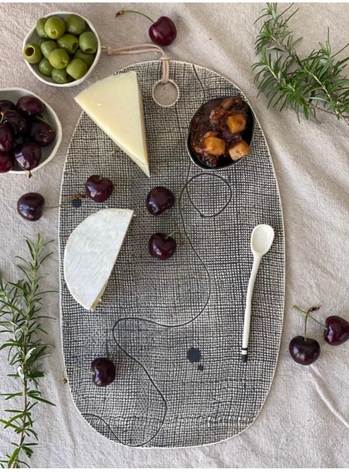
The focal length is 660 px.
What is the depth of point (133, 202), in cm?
62.9
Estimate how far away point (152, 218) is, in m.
0.630
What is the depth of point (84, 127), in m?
0.629
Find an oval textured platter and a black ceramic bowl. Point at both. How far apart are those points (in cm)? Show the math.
Oval textured platter: pixel (178, 290), depth ≈ 62.9 cm
Black ceramic bowl: pixel (222, 159), depth ≈ 62.1 cm
Offset in the image plane ≈ 13.0 cm
Depth offset = 62.9 - 62.1 = 0.8 cm
Distance = sqrt(offset in the image plane^2 + depth offset^2) = sqrt(13.0^2 + 0.8^2) = 13.0 cm
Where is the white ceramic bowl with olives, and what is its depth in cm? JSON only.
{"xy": [61, 49], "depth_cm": 58.9}
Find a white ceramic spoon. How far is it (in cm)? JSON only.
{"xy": [258, 253], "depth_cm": 62.1}
